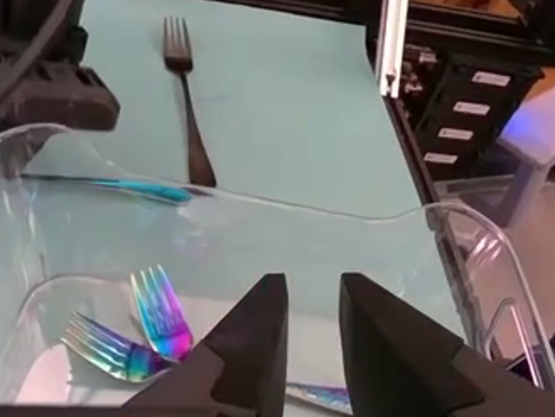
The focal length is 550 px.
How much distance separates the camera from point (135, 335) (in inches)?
12.04

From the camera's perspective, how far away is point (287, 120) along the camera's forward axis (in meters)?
0.468

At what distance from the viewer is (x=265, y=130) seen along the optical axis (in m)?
0.452

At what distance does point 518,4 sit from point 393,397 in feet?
3.686

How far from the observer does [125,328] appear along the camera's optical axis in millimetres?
308

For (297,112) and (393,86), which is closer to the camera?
(297,112)

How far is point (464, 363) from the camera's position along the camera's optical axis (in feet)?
0.229

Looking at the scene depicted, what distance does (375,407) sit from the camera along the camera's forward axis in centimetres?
8.3

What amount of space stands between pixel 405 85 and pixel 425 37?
6.1cm

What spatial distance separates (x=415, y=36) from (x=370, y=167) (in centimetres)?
23.6

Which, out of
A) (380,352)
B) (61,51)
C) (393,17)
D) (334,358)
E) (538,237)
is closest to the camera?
(380,352)

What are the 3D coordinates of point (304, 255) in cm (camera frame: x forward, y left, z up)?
(37.4, -1.8, -3.2)

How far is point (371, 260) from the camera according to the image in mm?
385

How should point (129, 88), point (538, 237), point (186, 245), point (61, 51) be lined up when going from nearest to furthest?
point (61, 51) < point (186, 245) < point (129, 88) < point (538, 237)

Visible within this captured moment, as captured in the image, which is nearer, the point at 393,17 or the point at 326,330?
the point at 326,330

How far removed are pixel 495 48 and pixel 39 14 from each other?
0.517 meters

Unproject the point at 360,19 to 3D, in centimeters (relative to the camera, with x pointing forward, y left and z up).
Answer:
(58.3, -8.8, 20.2)

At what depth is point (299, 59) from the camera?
0.531 meters

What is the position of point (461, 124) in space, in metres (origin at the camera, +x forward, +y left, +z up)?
(0.693, -0.231, 0.106)

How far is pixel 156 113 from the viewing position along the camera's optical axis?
1.427 ft

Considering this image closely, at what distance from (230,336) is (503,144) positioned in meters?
0.750

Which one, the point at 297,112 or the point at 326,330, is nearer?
the point at 326,330

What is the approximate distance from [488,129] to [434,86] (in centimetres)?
10.9
